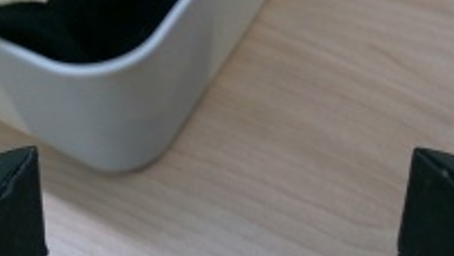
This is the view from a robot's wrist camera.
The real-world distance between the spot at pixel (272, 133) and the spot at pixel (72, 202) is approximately 93 mm.
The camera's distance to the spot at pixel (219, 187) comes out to 208 mm.
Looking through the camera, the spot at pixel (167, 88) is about 176 mm away.
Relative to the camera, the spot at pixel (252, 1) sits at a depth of 237 mm.
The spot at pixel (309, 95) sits 237 mm from the camera.
